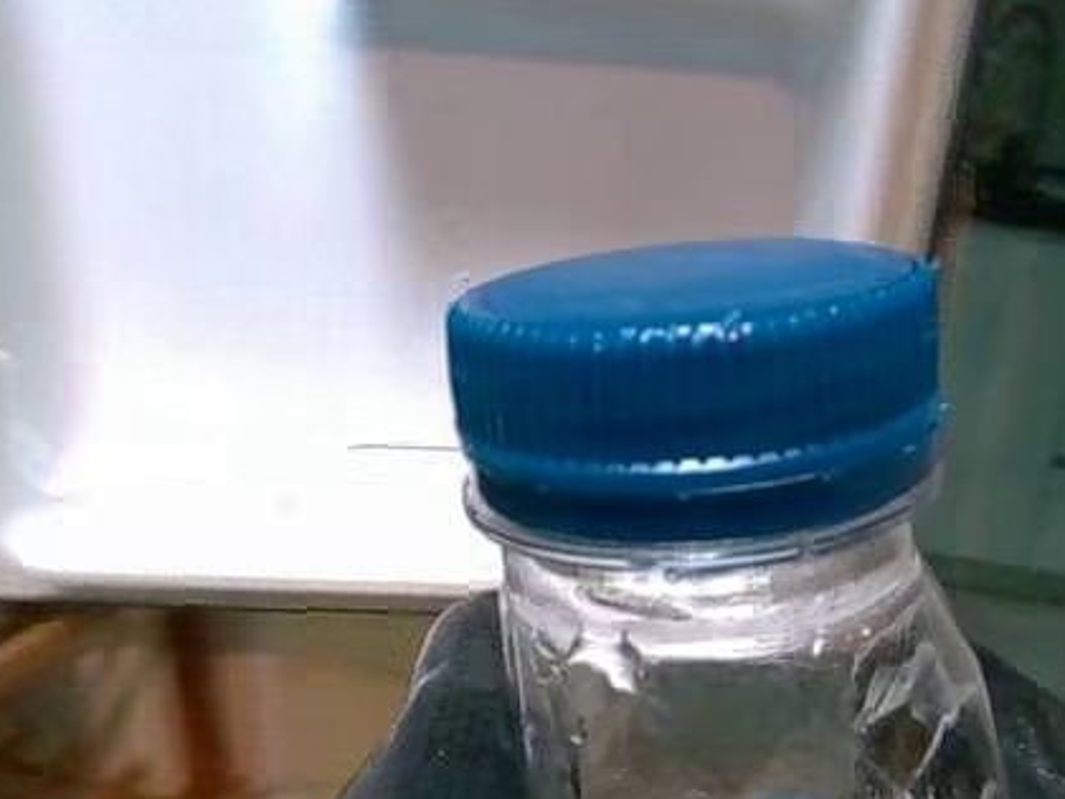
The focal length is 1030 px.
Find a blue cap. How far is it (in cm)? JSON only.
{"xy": [723, 389], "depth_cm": 5.9}
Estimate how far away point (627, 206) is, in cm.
35.0
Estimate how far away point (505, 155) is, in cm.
34.3
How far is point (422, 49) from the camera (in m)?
0.329
